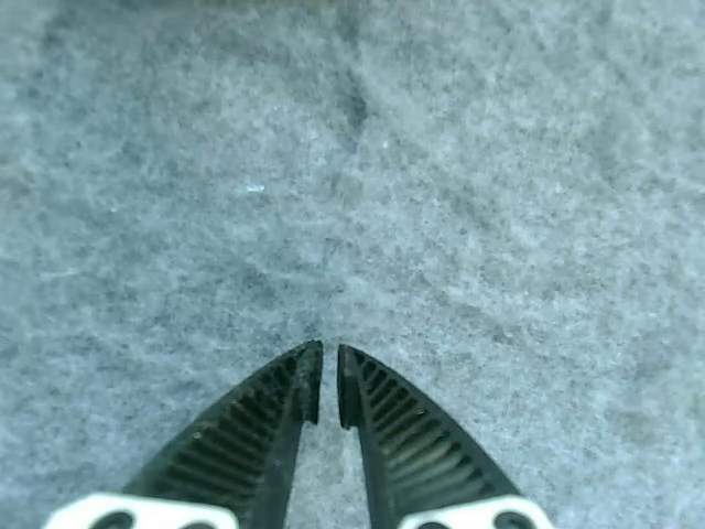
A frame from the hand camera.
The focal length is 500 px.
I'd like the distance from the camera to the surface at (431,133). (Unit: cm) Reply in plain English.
Roughly 14.0cm from the viewpoint.
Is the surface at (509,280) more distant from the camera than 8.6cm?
Yes.
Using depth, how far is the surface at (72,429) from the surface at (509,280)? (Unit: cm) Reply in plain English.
~11.9cm
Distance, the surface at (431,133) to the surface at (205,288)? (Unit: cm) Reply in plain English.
Estimated: 7.5cm.
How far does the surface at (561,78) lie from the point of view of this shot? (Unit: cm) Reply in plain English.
About 14.6cm.
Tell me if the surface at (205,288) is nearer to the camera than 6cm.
No.
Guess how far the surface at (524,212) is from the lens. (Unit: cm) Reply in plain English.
Roughly 14.1cm from the viewpoint.
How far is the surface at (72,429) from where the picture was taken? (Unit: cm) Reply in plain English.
The surface at (72,429) sits about 12.3cm away.
